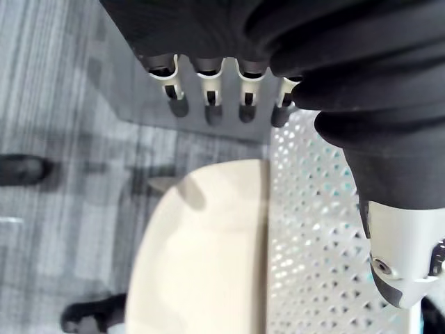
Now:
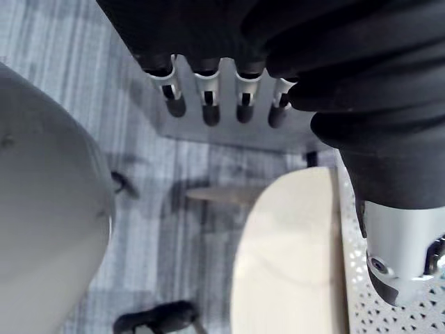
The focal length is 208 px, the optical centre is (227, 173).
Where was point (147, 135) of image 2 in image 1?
[105, 118]
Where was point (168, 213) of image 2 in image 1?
[127, 201]
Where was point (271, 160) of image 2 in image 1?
[245, 150]
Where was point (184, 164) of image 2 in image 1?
[148, 151]
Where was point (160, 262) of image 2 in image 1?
[117, 252]
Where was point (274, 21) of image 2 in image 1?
on the gripper
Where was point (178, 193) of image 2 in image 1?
[139, 181]
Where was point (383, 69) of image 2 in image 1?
on the gripper
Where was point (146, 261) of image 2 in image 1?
[100, 250]
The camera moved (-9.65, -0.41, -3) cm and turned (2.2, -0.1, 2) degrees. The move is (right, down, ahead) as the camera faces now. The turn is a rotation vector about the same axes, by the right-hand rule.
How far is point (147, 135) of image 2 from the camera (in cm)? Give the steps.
Match in image 1: (105, 118)
Lens distortion: small
Corrected for the turn = (105, 118) rotated by (-2.2, 0.1, -2) degrees = (105, 131)
Parallax in x = 105 - 147 = -42 px
Pixels from centre = 105 - 227 = -122 px
Depth = (focal length * move right - pixels from centre * move ahead) / parallax = (208 * (-9.65) - (-122) * (-3)) / (-42) = (-2007.2 - 366) / (-42) = -2373.2 / (-42) = 56.5 cm
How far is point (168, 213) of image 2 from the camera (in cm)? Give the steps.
Match in image 1: (127, 201)
Lens distortion: small
Corrected for the turn = (127, 201) rotated by (-2.2, 0.1, -2) degrees = (128, 213)
Parallax in x = 128 - 168 = -40 px
Pixels from centre = 128 - 227 = -99 px
Depth = (focal length * move right - pixels from centre * move ahead) / parallax = (208 * (-9.65) - (-99) * (-3)) / (-40) = (-2007.2 - 297) / (-40) = -2304.2 / (-40) = 57.6 cm
